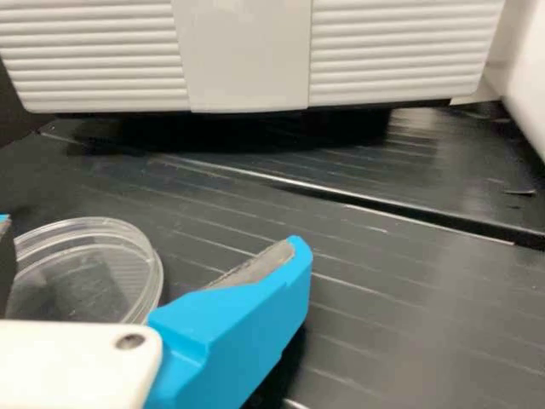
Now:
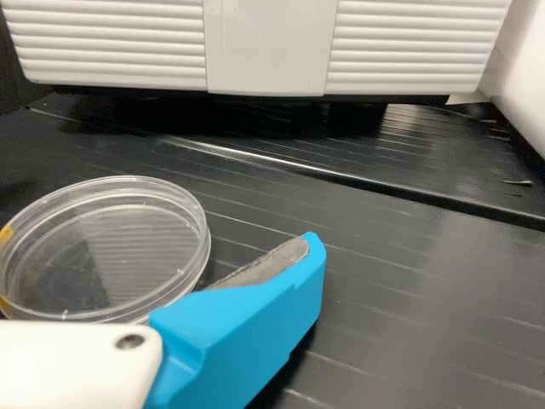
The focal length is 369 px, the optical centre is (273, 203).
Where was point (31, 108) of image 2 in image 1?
[41, 132]
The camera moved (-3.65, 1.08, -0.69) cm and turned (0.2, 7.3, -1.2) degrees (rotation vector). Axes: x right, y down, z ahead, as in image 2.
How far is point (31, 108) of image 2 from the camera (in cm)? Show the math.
In image 1: (41, 132)
Lens distortion: small
With the camera's turn undone = (41, 132) rotated by (-0.2, -7.3, 1.2) degrees = (-29, 121)
Parallax in x = -29 − 31 = -60 px
Pixels from centre = -29 − 273 = -302 px
Depth = (focal length × move right − pixels from centre × move ahead) ÷ parallax = (369 × (-3.65) − (-302) × (-0.69)) ÷ (-60) = (-1346.85 − 208.38) ÷ (-60) = -1555.23 ÷ (-60) = 25.9 cm
